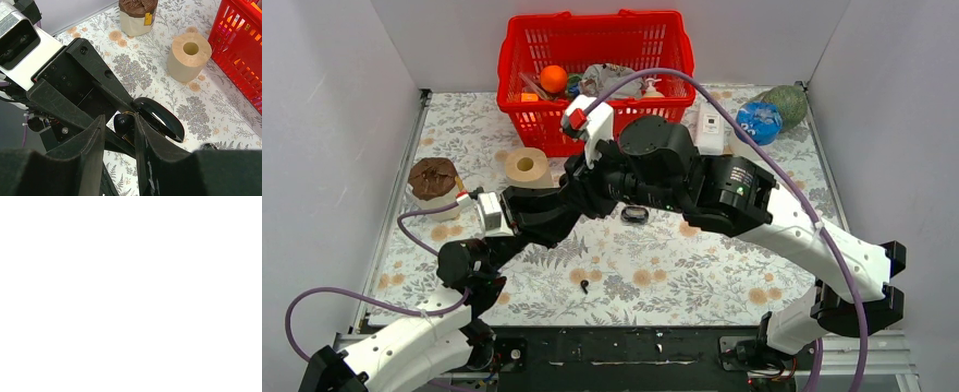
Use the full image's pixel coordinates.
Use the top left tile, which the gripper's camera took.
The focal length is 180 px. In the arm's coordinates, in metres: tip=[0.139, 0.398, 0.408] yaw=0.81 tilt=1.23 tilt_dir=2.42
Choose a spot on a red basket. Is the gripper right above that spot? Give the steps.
Red basket: pixel (245, 42)
Going straight down, the gripper lands at: (120, 119)
Error right in the picture ≈ 0.262 m
Error up in the picture ≈ 0.222 m
Picture right, in the arm's axes = (cos(yaw), sin(yaw)) = (cos(0.81), sin(0.81)) = (0.689, 0.724)
Picture up, in the arm's axes = (-sin(yaw), cos(yaw)) = (-0.724, 0.689)
Move = error right × picture right + error up × picture up = 0.262 × (0.689, 0.724) + 0.222 × (-0.724, 0.689) = (0.020, 0.343) m
Target = tip + move = (0.139, 0.398) + (0.020, 0.343) = (0.159, 0.741) m
Length of the move = √(0.020² + 0.343²) = 0.344 m
Lined up (within 0.02 m)? 0.344 ≥ 0.02, so no
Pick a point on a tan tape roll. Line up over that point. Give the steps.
Tan tape roll: pixel (189, 56)
Going straight down, the gripper lands at: (120, 119)
Error right in the picture ≈ 0.149 m
Error up in the picture ≈ 0.225 m
Picture right, in the arm's axes = (cos(yaw), sin(yaw)) = (cos(0.81), sin(0.81)) = (0.689, 0.724)
Picture up, in the arm's axes = (-sin(yaw), cos(yaw)) = (-0.724, 0.689)
Move = error right × picture right + error up × picture up = 0.149 × (0.689, 0.724) + 0.225 × (-0.724, 0.689) = (-0.060, 0.263) m
Target = tip + move = (0.139, 0.398) + (-0.060, 0.263) = (0.079, 0.661) m
Length of the move = √((-0.060)² + 0.263²) = 0.270 m
Already lined up (within 0.02 m)? 0.270 ≥ 0.02, so no
